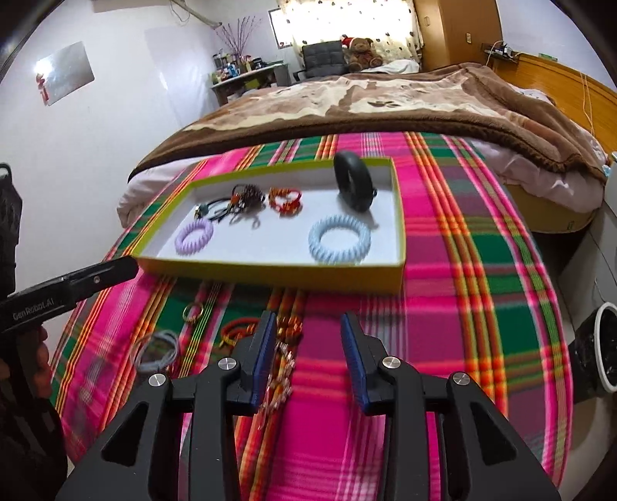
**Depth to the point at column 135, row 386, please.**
roughly 14.5 centimetres

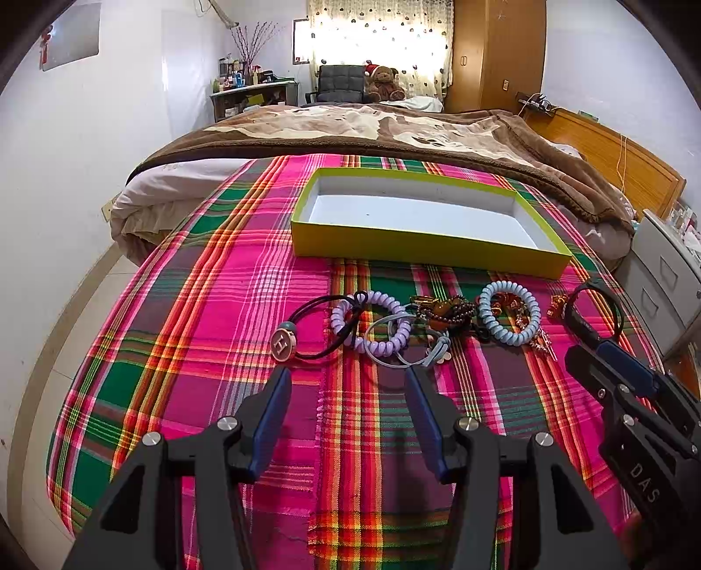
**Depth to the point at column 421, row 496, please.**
roughly 10.4 centimetres

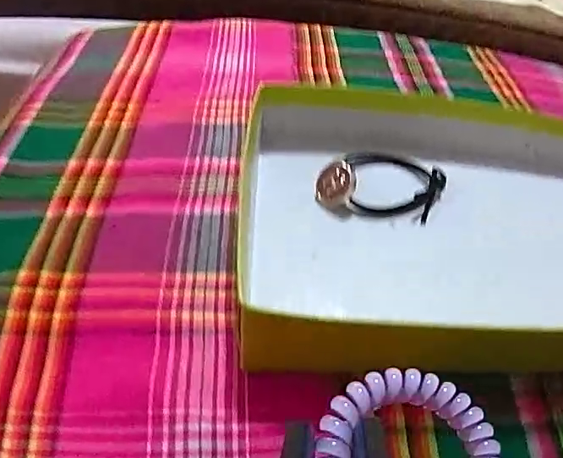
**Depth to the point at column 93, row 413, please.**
roughly 15.9 centimetres

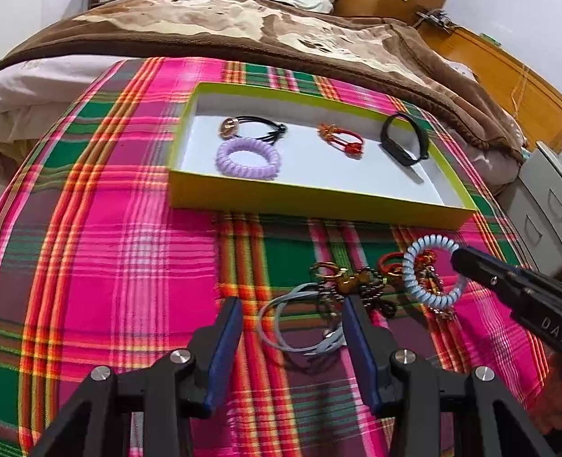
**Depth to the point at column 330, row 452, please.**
roughly 11.1 centimetres

